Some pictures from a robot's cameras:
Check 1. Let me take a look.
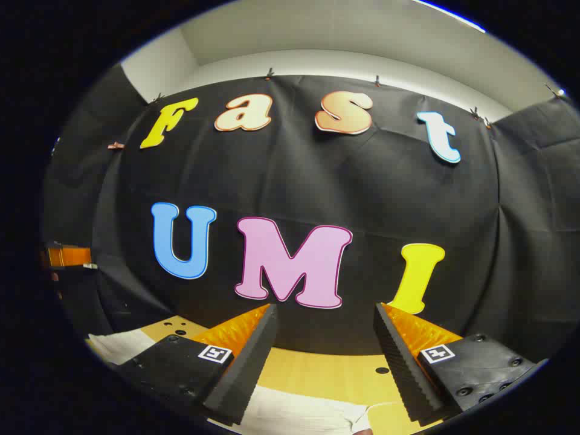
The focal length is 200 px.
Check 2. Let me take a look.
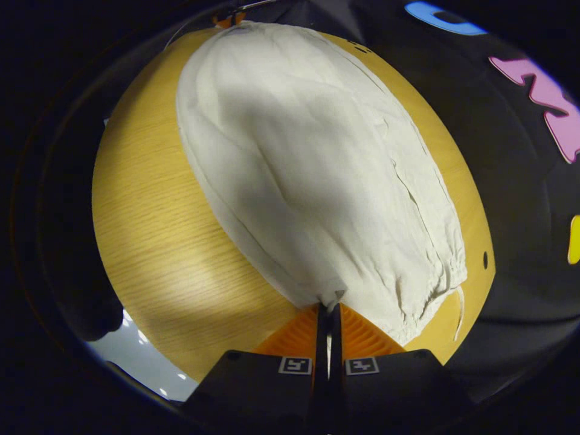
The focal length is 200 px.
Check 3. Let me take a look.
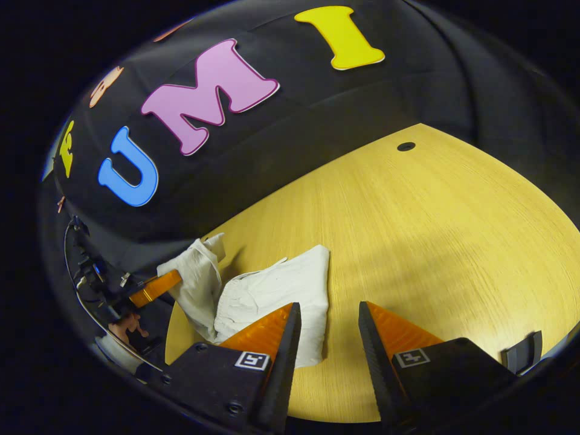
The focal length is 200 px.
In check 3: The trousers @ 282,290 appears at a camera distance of 0.32 metres.
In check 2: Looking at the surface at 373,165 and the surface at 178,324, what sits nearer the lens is the surface at 178,324.
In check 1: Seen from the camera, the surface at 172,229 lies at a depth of 0.64 metres.
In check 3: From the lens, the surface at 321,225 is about 0.42 metres away.
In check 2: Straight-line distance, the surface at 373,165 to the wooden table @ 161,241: 0.19 metres.
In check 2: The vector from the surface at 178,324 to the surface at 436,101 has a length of 0.80 metres.
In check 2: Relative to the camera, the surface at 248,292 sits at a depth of 0.11 metres.
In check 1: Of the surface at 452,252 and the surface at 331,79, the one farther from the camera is the surface at 331,79.
